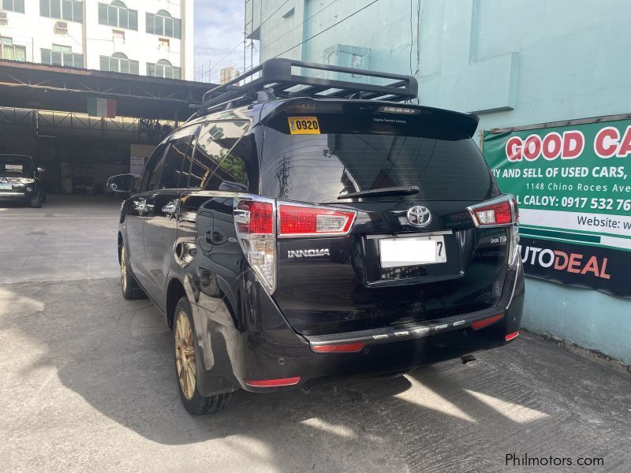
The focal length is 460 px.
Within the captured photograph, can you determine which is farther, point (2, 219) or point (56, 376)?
point (2, 219)

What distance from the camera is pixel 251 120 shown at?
2426 millimetres

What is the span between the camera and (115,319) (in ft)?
15.1

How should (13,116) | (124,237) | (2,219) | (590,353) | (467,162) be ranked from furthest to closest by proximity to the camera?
(13,116)
(2,219)
(124,237)
(590,353)
(467,162)

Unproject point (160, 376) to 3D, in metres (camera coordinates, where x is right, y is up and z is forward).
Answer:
(-1.13, -1.02, 3.38)

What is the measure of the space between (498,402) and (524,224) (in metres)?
2.02

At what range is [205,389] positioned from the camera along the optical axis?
2545 millimetres

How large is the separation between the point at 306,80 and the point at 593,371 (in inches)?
126

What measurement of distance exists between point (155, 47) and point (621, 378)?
40861mm

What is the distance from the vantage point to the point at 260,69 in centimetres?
314

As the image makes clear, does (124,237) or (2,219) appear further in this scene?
(2,219)

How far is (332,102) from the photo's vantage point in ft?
7.73

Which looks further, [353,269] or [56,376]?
[56,376]

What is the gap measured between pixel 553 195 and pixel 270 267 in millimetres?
3208

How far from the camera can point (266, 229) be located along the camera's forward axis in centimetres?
206

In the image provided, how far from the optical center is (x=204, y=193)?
264 cm

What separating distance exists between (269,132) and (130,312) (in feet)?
11.0

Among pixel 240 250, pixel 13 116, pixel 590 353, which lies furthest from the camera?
pixel 13 116

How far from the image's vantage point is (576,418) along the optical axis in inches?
116

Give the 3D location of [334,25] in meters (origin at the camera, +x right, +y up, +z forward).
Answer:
(0.40, 4.41, 9.65)

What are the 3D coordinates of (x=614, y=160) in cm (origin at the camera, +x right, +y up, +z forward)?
(237, 60, 365)

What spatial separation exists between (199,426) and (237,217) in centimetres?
137

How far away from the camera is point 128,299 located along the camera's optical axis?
17.4 feet
